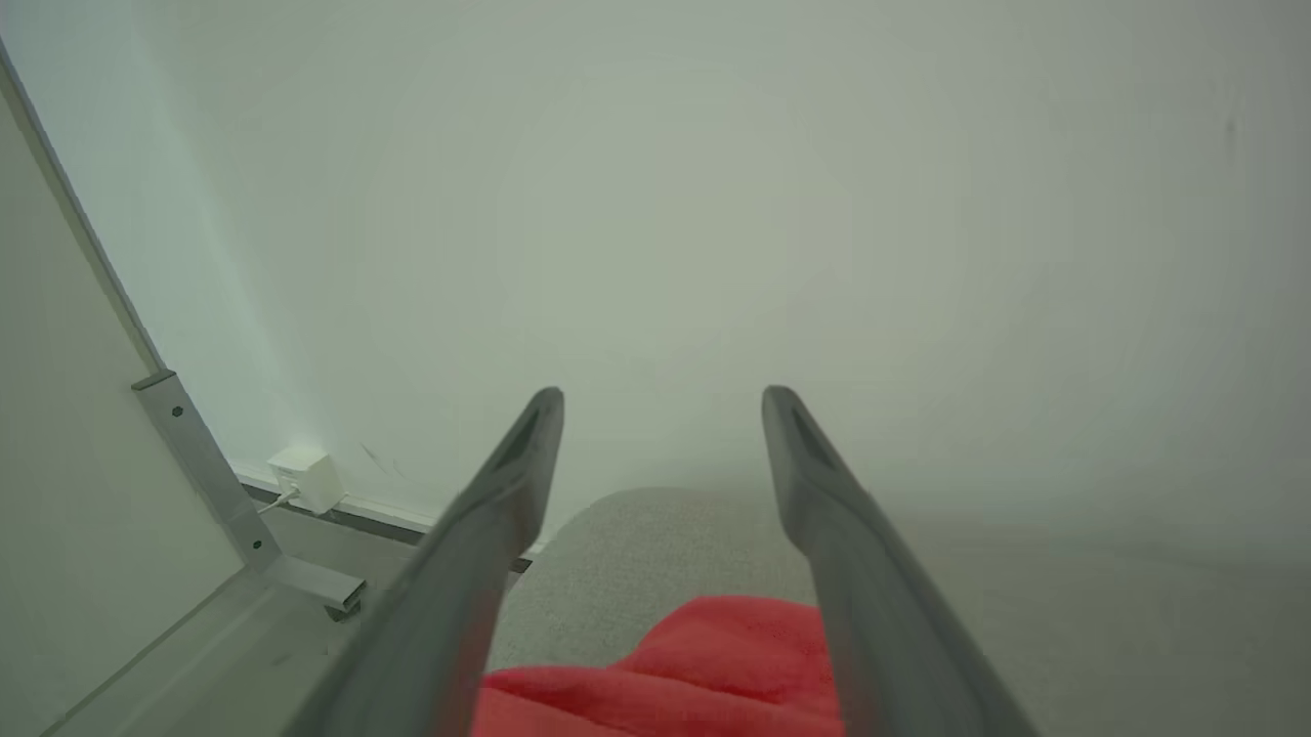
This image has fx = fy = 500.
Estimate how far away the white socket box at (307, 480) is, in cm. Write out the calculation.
Real size ≈ 11.5 cm
Edges: (293, 446), (322, 513)
Apparent size = √((322 - 293)² + (513 - 446)²) = 73 px
Distance from the camera = focal length × real size / apparent size = 500 × 11.5 / 73 = 78.8 cm
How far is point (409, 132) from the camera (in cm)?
47.6
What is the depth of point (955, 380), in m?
0.405
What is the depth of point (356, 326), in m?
0.606
